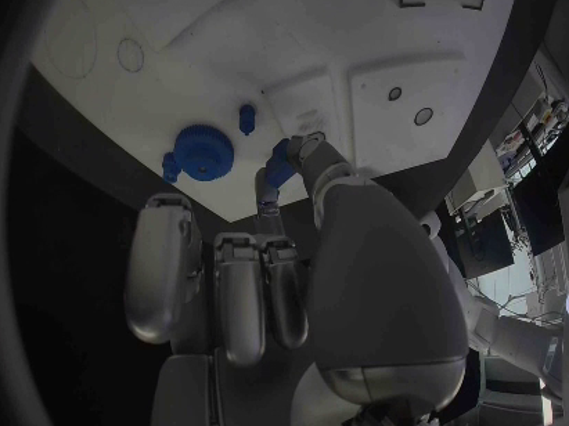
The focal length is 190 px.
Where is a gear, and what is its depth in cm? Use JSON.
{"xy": [201, 150], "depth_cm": 15.0}
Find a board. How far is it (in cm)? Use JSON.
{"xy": [314, 11], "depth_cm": 9.0}
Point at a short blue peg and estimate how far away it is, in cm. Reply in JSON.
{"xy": [245, 116], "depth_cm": 13.7}
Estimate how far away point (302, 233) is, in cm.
42.9
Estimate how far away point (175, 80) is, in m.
0.103
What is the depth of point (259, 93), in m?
0.134
